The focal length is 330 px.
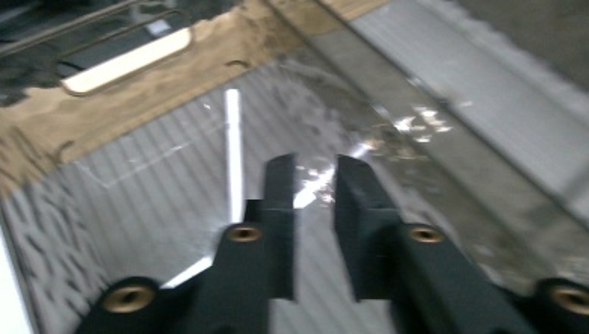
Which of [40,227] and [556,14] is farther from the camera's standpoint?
[556,14]

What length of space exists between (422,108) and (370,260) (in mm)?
107

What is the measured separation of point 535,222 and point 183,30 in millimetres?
218

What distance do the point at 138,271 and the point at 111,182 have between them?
0.205 feet

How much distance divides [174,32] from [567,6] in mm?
260

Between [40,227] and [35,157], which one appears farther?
[35,157]

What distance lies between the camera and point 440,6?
0.292 m

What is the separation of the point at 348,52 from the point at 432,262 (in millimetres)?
144

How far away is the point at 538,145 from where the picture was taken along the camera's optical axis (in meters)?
0.234

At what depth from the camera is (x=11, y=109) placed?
0.582ft

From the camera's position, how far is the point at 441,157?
16.9 cm

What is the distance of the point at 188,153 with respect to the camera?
0.219m

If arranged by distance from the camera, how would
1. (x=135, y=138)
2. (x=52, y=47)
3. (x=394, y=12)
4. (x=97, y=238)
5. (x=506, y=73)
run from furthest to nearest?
(x=394, y=12) > (x=506, y=73) > (x=135, y=138) > (x=97, y=238) > (x=52, y=47)

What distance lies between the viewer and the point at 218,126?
230mm

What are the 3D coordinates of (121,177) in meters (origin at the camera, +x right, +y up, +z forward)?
(-0.113, -0.007, 0.210)

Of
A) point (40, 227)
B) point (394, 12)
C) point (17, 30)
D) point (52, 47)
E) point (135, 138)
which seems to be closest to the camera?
point (40, 227)

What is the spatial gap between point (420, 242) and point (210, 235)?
0.150 m

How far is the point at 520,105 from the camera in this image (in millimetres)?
250

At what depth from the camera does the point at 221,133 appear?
0.227 meters

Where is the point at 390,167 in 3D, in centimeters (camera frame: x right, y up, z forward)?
(4.9, 0.0, 17.0)

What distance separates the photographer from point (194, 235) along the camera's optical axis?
195 mm

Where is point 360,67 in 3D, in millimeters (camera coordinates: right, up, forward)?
(36, 55, 181)

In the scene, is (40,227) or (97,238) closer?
(40,227)
